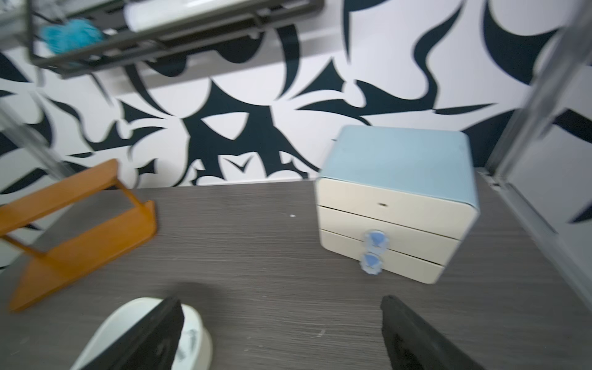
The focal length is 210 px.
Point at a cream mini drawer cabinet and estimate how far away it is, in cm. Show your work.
Pixel: (397, 154)
Opposite edges: (393, 272), (401, 128)
Apparent span = sqrt((401 - 393)^2 + (272 - 128)^2) = 144 px
Physical span: about 21.0 cm
Distance from the camera = focal length * physical span / apparent span = 210 * 21.0 / 144 = 30.6 cm
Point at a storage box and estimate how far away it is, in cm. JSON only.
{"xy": [198, 323], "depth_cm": 26.8}
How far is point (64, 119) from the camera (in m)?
0.554
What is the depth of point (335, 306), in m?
0.314
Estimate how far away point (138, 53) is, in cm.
33.3
